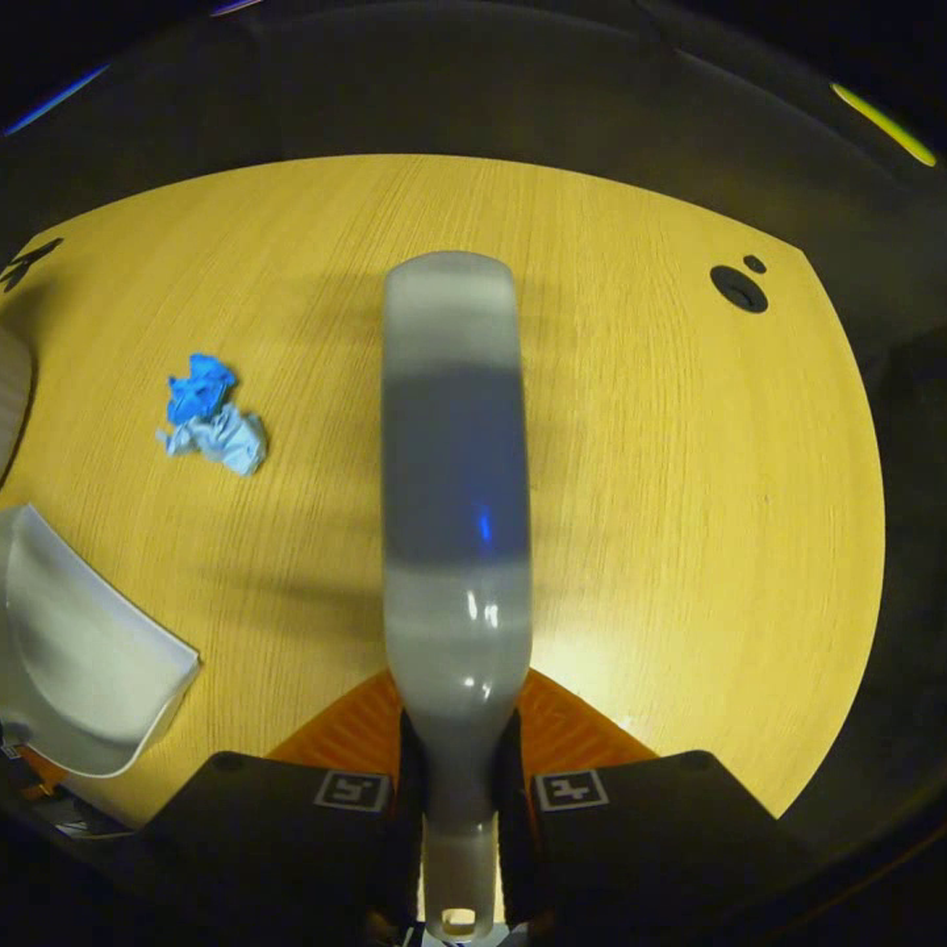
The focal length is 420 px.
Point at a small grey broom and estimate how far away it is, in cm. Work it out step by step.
Position in the image: (454, 474)
Endpoints: (384, 600), (530, 598)
Size in pixels = √((530 − 384)² + (600 − 598)²) = 146 px
Real size ≈ 3.5 cm
Depth = focal length × real size / size in pixels = 420 × 3.5 / 146 = 10.1 cm
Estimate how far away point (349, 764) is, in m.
0.073
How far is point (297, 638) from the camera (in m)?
0.188
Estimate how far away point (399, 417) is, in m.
0.102
